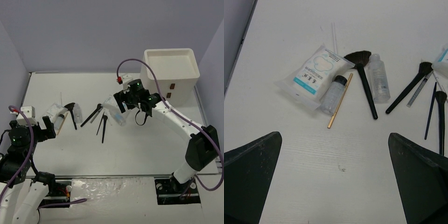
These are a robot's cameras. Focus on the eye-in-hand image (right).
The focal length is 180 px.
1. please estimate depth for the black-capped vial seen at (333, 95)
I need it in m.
0.402 m
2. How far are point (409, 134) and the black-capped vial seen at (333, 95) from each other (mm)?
193 mm
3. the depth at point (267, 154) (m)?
0.125 m
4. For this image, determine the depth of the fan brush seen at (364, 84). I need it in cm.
43.7 cm
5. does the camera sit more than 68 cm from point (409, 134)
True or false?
false
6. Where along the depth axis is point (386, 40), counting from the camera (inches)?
19.6 in
